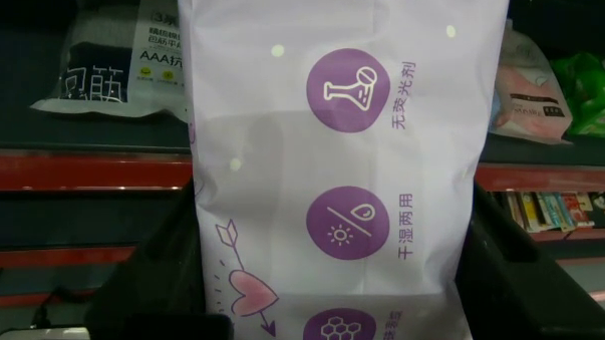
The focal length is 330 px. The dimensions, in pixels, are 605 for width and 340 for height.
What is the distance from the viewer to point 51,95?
0.960 feet

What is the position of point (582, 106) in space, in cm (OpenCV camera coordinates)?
(37.8, -8.6, 44.4)

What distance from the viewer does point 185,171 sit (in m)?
0.331

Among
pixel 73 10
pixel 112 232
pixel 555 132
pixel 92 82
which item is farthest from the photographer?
pixel 112 232

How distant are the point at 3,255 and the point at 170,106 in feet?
1.871

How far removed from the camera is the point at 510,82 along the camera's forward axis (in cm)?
42.6

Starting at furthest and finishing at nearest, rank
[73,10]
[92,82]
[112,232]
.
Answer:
[112,232] > [73,10] > [92,82]

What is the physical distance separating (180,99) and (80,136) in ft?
0.327

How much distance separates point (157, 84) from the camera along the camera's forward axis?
0.305 meters

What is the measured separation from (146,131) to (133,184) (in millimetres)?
55

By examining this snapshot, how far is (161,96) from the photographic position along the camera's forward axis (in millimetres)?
305

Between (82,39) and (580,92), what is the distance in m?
0.603

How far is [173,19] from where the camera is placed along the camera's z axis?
34.4cm

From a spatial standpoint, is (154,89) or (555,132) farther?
(555,132)

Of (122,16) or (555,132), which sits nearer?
(122,16)

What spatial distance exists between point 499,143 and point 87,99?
47.4 centimetres

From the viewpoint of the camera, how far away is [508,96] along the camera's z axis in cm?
41.5

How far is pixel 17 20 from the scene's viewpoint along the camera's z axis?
0.340 meters

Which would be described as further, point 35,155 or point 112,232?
point 112,232

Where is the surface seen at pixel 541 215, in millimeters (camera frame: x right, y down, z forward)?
(635, 120, 871)

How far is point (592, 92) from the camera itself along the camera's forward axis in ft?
1.437

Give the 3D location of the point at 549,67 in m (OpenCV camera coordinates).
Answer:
(0.345, -0.143, 0.459)

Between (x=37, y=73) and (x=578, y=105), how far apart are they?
653mm
